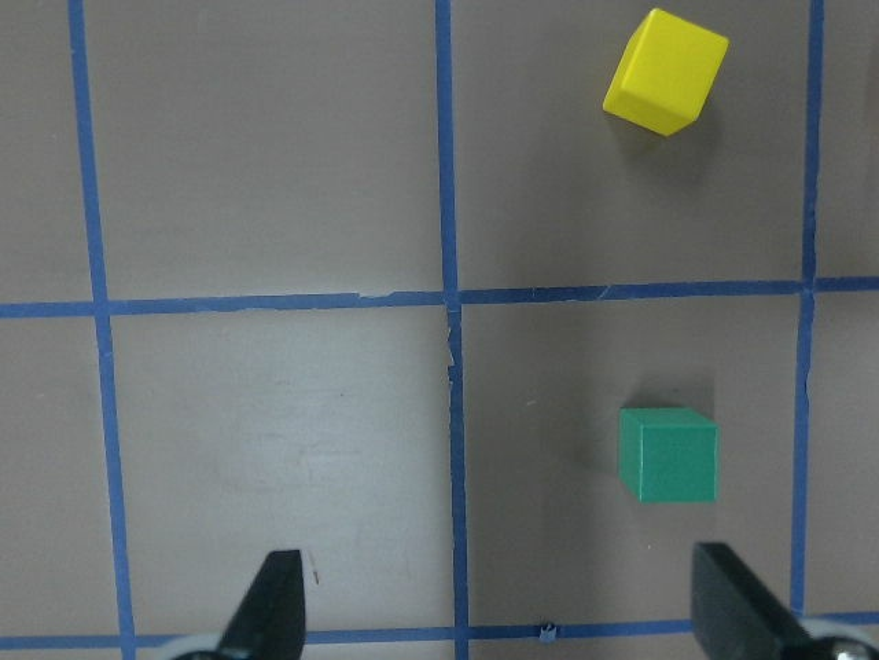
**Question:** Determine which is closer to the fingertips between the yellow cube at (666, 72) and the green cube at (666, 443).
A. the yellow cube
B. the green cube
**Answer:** B. the green cube

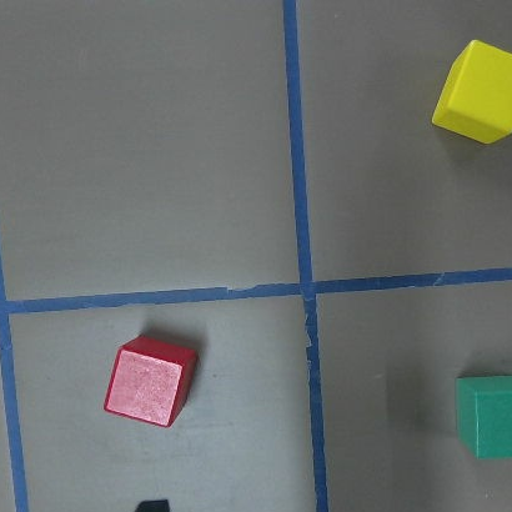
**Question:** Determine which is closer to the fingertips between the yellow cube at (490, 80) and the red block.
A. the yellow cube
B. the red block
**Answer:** B. the red block

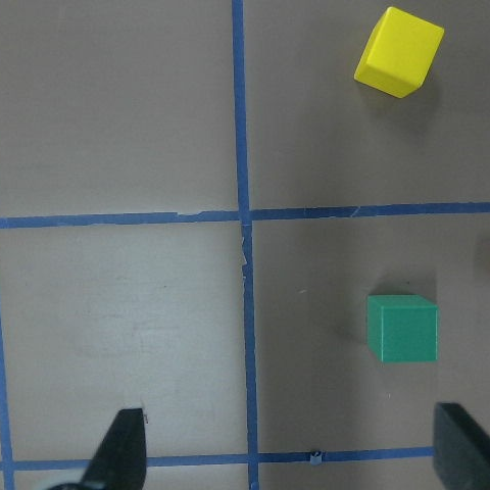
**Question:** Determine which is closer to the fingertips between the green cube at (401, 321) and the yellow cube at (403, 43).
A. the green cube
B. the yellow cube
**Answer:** A. the green cube

